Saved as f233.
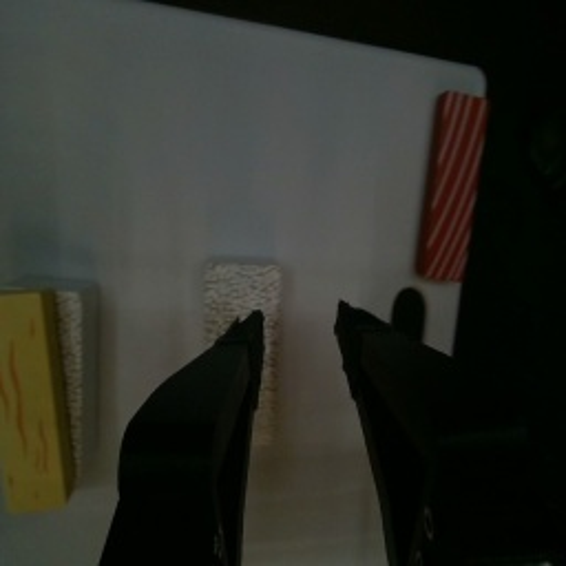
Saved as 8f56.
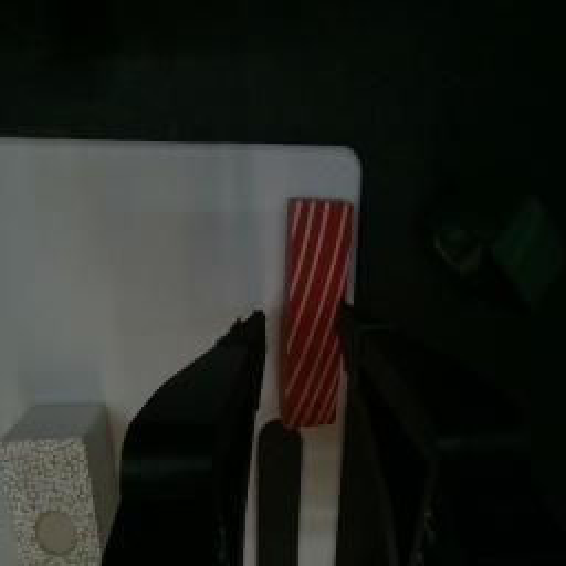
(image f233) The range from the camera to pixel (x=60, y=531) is two hundred three millimetres.
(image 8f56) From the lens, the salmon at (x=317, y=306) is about one hundred fifty-three millimetres away.
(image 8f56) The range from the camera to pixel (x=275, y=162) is one hundred fifty-two millimetres.
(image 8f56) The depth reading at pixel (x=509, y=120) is one hundred fifty-two millimetres.
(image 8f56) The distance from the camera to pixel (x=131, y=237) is one hundred fifty-seven millimetres.
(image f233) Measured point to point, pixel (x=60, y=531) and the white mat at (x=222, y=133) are one hundred ninety-eight millimetres apart.
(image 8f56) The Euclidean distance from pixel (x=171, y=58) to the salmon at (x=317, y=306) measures one hundred one millimetres.
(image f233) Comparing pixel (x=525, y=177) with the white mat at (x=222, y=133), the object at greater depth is pixel (x=525, y=177).
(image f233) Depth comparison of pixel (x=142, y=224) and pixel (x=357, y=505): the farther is pixel (x=357, y=505).
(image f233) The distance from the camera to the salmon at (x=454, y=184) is two hundred six millimetres.
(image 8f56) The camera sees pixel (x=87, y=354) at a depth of one hundred sixty-nine millimetres.
